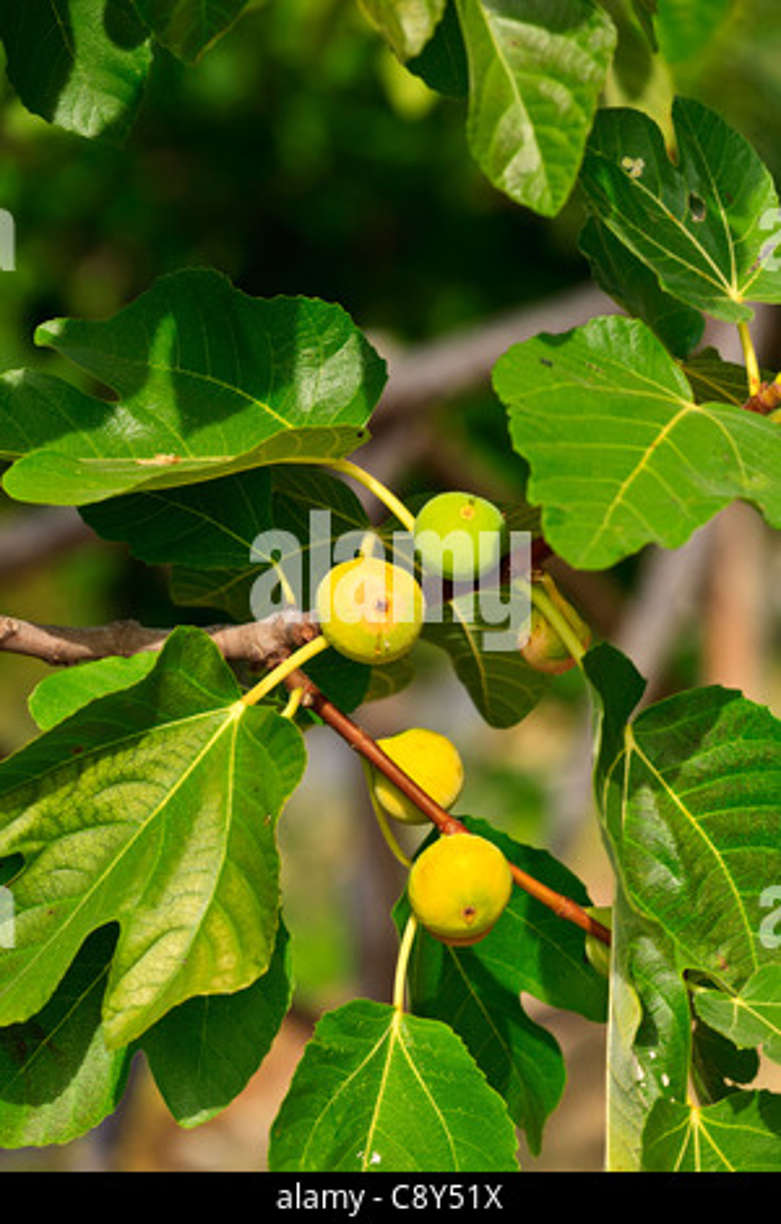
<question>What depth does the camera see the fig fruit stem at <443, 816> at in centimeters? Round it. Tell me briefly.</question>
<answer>The z-distance from the camera to the fig fruit stem at <443, 816> is 90 centimeters.</answer>
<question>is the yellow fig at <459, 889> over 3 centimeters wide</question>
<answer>yes</answer>
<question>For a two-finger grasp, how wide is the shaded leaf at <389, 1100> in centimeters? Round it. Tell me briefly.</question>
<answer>A grasp on the shaded leaf at <389, 1100> requires a jaw opening of about 9 centimeters.</answer>
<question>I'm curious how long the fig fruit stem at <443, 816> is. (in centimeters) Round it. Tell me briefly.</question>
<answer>The object referred to as the fig fruit stem at <443, 816> is roughly 16 centimeters long.</answer>
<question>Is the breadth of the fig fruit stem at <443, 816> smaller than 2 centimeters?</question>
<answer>yes</answer>
